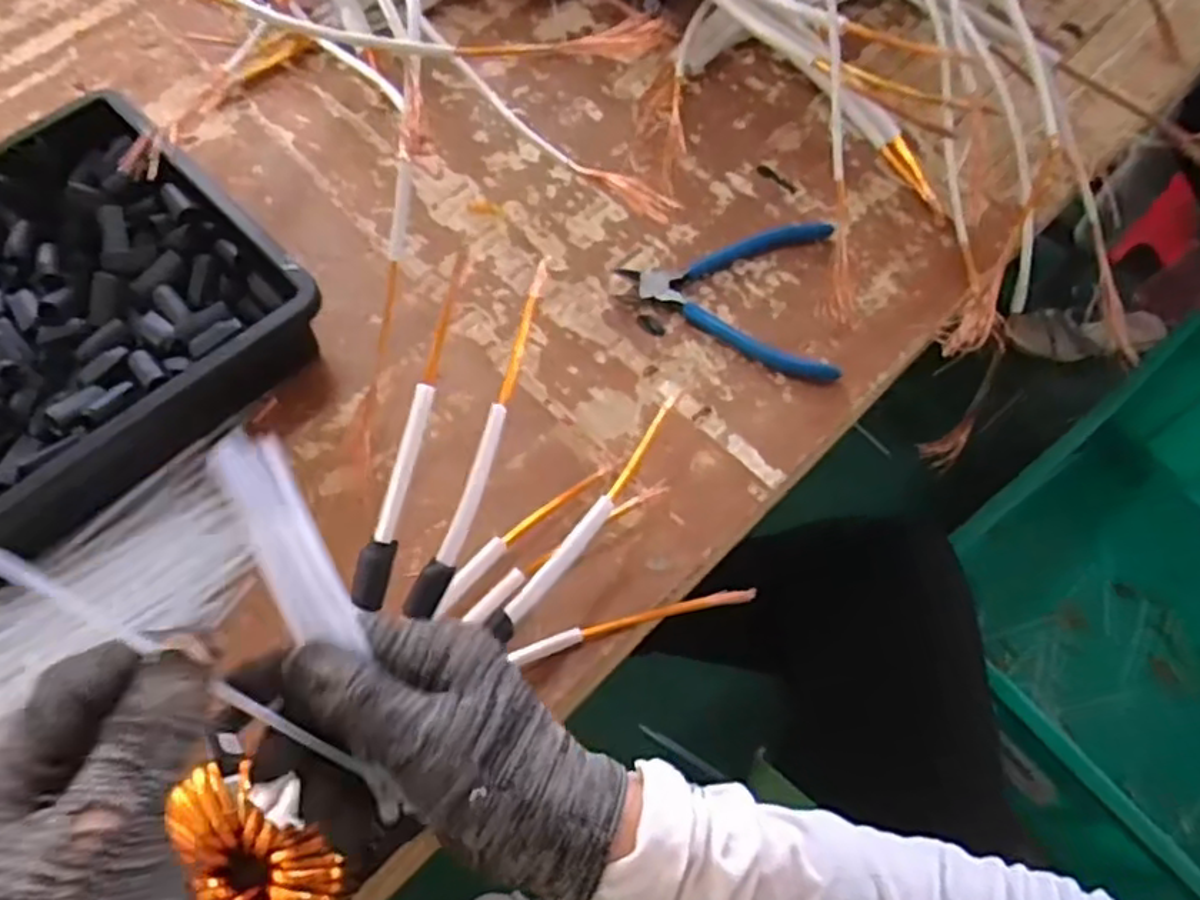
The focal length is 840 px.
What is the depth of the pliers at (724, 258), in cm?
55.6
